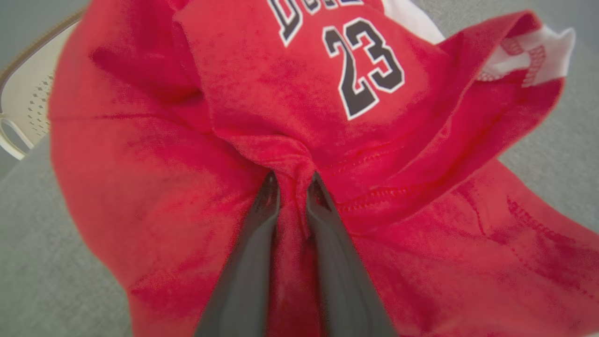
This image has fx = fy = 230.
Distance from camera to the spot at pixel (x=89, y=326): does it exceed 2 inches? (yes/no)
Yes.
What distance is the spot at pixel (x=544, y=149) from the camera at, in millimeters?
116 millimeters.
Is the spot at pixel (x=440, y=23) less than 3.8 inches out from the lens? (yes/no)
No.
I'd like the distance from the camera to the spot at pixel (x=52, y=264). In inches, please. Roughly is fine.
4 inches.
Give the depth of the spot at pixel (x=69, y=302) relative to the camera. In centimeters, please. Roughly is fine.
10 centimeters.
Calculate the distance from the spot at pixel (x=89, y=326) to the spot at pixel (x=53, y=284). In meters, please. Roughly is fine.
0.03 meters.
